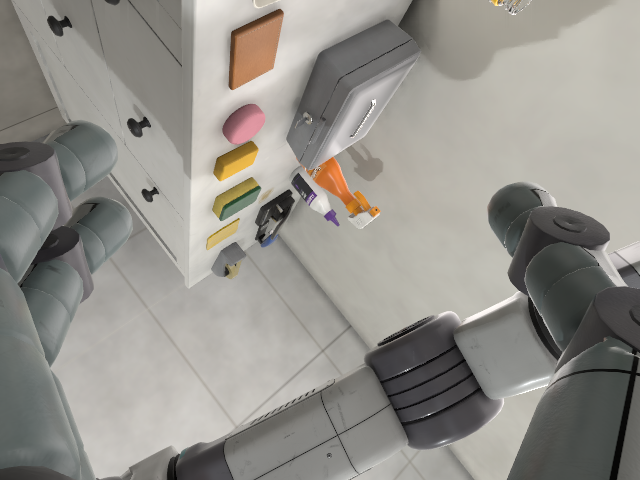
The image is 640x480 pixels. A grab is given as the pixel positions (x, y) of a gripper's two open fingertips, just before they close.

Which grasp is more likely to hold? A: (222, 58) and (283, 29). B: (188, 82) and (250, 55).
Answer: A

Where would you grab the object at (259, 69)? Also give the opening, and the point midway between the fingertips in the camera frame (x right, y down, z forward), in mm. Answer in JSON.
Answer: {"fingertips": [[221, 66], [282, 35]], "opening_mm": 90, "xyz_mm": [-78, -223, 510]}

